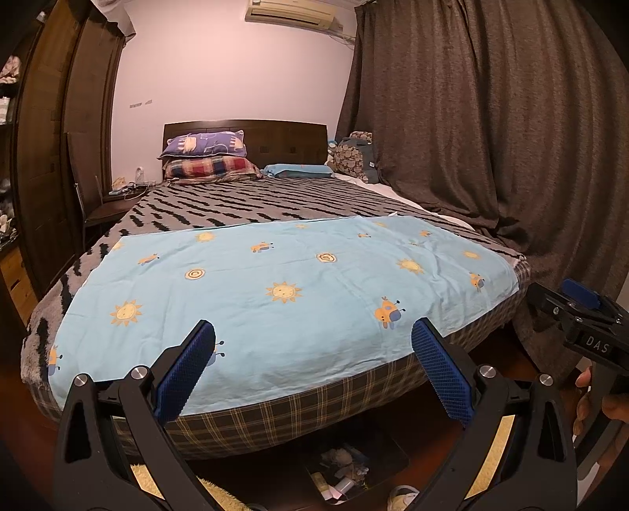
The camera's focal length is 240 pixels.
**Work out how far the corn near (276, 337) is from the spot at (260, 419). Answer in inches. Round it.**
I can't spot any corn.

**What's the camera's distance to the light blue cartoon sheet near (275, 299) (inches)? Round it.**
Looks like 15 inches.

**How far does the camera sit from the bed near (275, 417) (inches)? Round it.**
I'd say 11 inches.

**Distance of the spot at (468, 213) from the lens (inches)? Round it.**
Looks like 44 inches.

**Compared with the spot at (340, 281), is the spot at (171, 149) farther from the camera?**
Yes.

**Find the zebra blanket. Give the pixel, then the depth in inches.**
(256, 204), 39 inches

